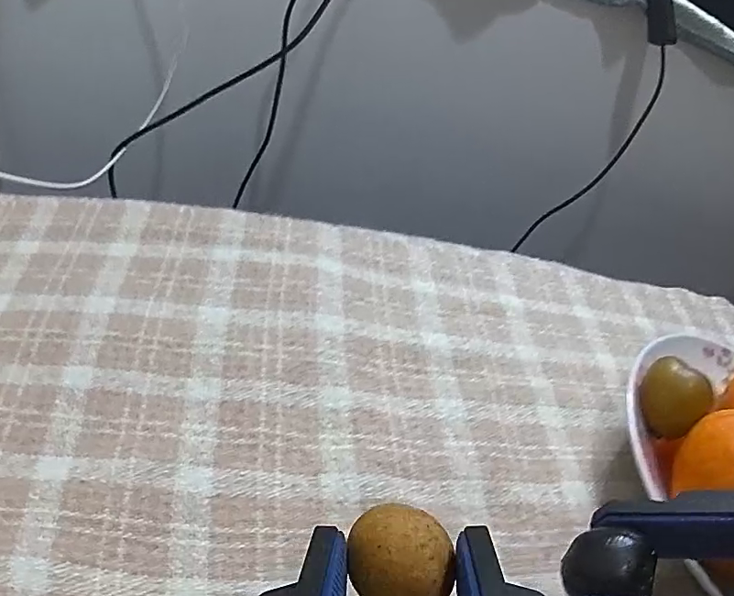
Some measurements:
1. Which has more distance from the camera: the surface at column 519, row 578 or the surface at column 606, row 458? Answer in a sentence.
The more distant is the surface at column 606, row 458.
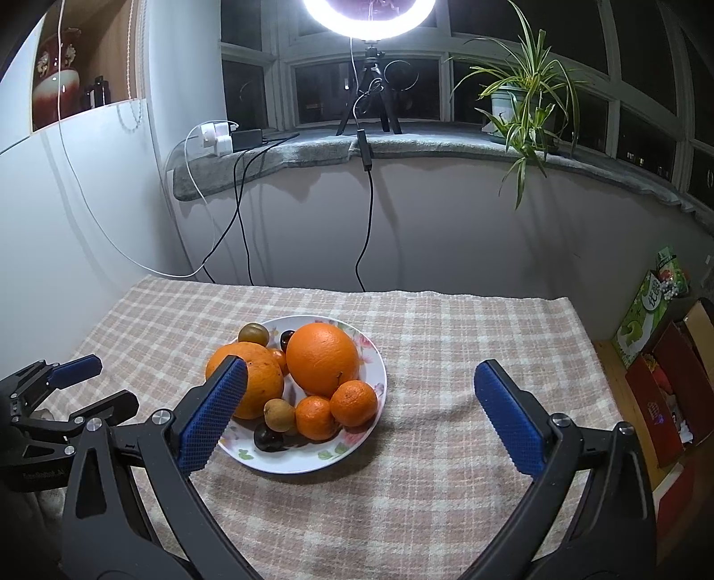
2. Which has more distance from the camera: the surface at column 382, row 259 or the surface at column 571, row 374? Answer in a sentence.
The more distant is the surface at column 382, row 259.
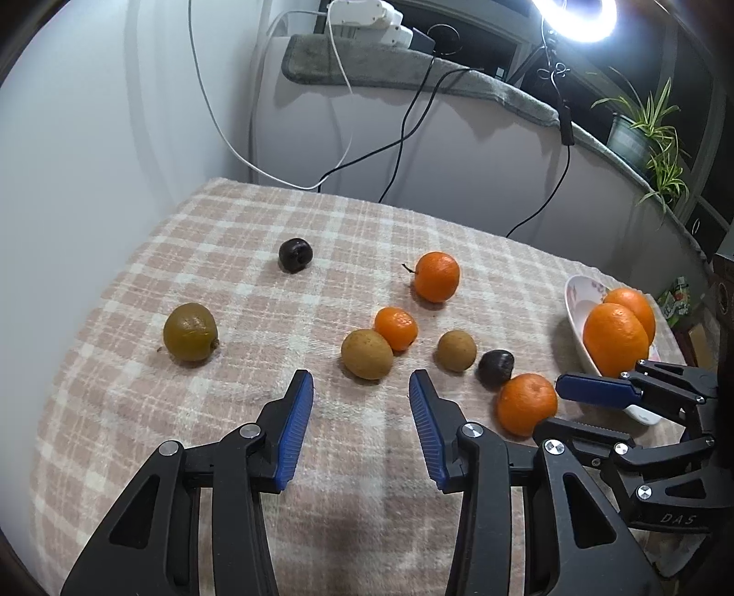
3. Which has more distance from the camera: the surface at column 375, row 161 or the surface at column 447, row 432? Answer in a sentence.
The more distant is the surface at column 375, row 161.
